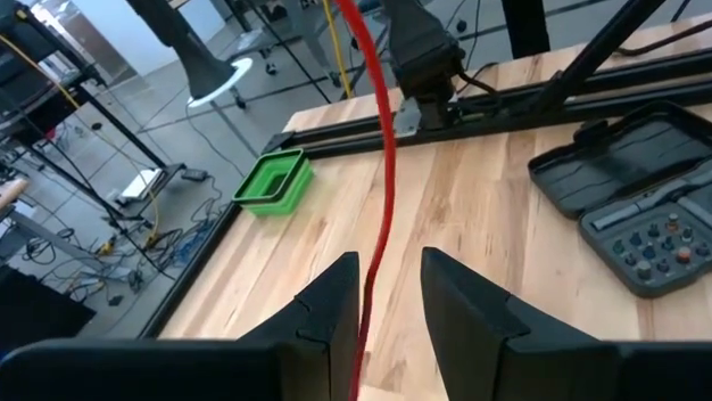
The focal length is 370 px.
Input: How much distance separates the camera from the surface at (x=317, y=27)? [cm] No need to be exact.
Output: 272 cm
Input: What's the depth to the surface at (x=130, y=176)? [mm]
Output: 3180 mm
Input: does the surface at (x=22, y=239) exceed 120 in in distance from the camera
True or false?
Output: false
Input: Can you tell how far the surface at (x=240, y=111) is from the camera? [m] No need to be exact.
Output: 3.54 m
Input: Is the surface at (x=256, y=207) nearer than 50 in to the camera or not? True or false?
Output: true
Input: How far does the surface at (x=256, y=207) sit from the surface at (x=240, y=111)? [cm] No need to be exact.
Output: 318 cm
